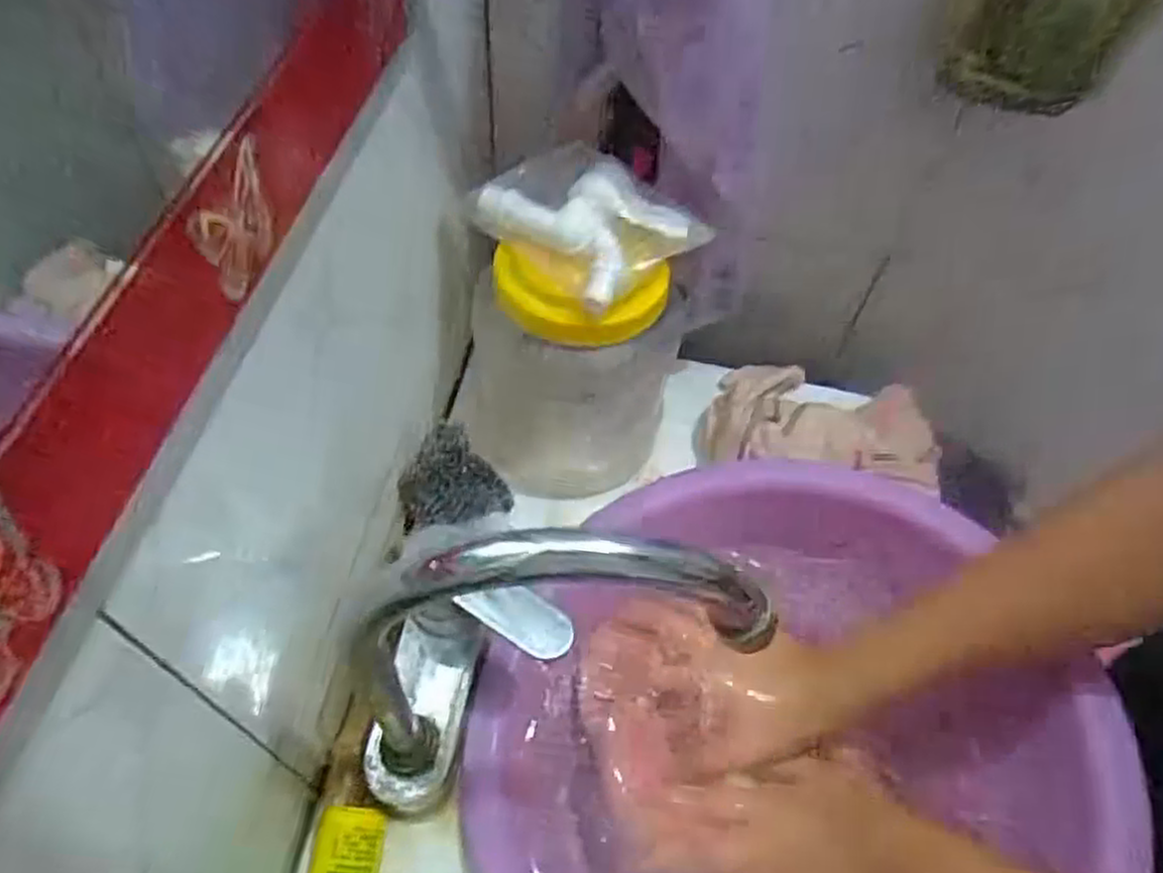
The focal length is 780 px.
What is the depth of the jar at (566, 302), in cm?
50.6
